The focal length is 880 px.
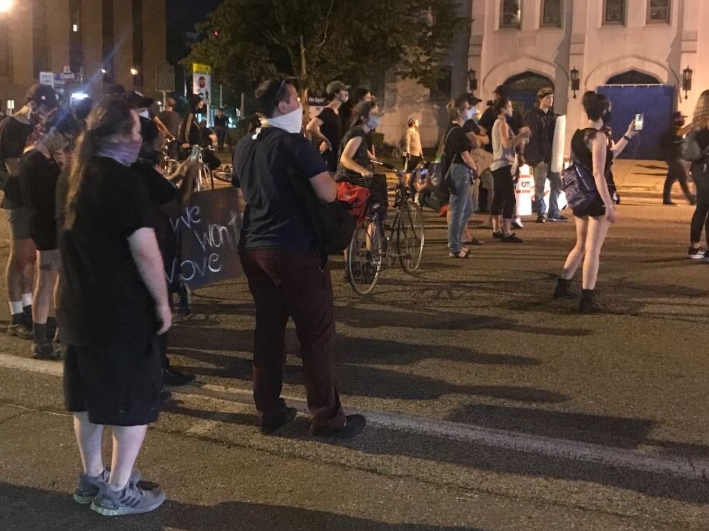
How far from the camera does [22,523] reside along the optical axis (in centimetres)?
378

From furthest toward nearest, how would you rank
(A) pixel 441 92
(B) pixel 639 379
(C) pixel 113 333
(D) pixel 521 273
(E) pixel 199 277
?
(A) pixel 441 92 > (D) pixel 521 273 > (E) pixel 199 277 > (B) pixel 639 379 > (C) pixel 113 333

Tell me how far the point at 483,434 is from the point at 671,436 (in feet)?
3.31

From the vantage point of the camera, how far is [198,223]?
23.2 feet

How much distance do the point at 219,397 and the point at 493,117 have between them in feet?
23.2

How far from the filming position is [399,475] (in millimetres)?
4302

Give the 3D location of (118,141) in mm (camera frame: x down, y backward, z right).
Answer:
(-503, -3536, -960)

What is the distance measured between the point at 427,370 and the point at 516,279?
10.4 feet

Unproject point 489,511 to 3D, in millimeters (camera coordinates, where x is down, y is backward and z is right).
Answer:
(1075, -3947, 591)

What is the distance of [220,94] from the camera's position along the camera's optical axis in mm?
32203

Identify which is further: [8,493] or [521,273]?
[521,273]

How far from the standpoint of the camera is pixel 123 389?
3.62 m

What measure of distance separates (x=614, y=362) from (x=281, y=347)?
262 centimetres

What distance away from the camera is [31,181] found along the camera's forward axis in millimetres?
5411

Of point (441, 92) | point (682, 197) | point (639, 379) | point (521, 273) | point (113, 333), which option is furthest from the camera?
point (441, 92)

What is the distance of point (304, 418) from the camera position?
16.5ft

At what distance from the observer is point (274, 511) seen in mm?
3917

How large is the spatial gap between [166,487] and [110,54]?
78.0m

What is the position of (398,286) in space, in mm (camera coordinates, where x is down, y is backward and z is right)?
(204, -8515, 419)

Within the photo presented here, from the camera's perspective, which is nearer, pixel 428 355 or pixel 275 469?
pixel 275 469

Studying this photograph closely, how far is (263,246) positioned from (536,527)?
1845 mm

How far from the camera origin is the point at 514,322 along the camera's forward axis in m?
7.24

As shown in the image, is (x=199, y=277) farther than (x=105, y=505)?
Yes
